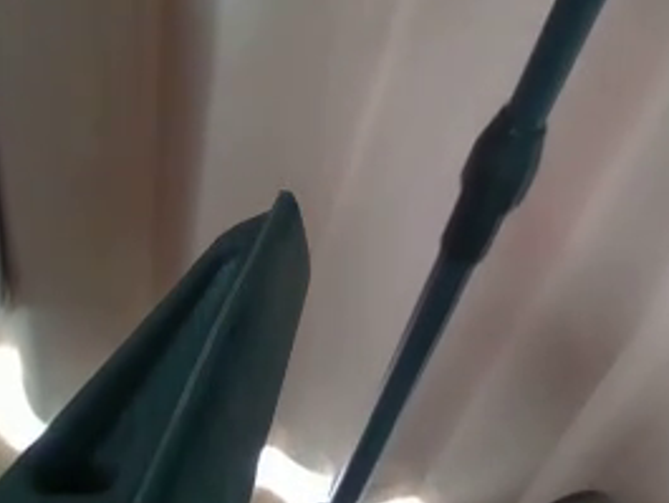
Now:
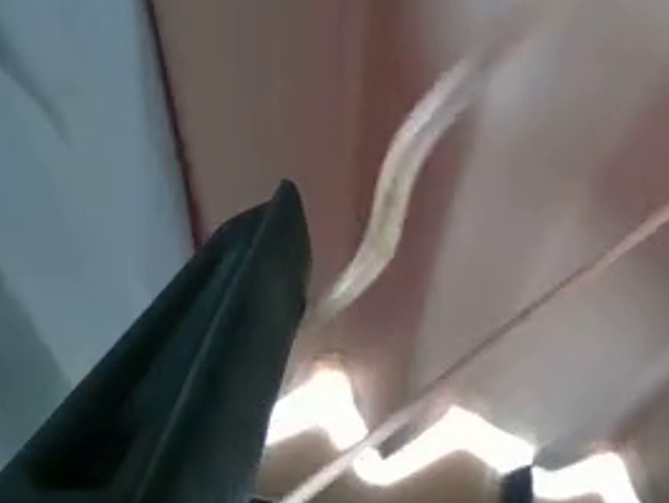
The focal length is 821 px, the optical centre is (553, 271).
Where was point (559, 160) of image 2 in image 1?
[322, 121]
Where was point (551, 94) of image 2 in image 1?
[305, 44]
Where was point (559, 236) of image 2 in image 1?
[333, 213]
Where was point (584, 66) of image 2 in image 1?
[330, 15]
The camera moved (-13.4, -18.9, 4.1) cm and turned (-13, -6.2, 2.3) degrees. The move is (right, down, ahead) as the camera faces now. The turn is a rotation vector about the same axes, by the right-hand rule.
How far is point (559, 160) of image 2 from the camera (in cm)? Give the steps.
Same point in image 1: (322, 121)
Lens distortion: small
Without the rotation = (322, 121) rotated by (13, 6.2, -2.3) degrees = (393, -69)
Disparity in y = -69 − 160 = -229 px
Pixels from centre = -69 − 271 = -340 px
Depth = (focal length × move down − pixels from centre × move ahead) ÷ disparity = (821 × (-18.9) − (-340) × 4.1) ÷ (-229) = (-15516.9 − (-1394)) ÷ (-229) = -14122.9 ÷ (-229) = 61.7 cm
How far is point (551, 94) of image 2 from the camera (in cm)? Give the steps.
Same point in image 1: (305, 44)
Lens distortion: small
Without the rotation = (305, 44) rotated by (13, 6.2, -2.3) degrees = (368, -154)
Disparity in y = -154 − 94 = -248 px
Pixels from centre = -154 − 271 = -425 px
Depth = (focal length × move down − pixels from centre × move ahead) ÷ disparity = (821 × (-18.9) − (-425) × 4.1) ÷ (-248) = (-15516.9 − (-1742.5)) ÷ (-248) = -13774.4 ÷ (-248) = 55.5 cm
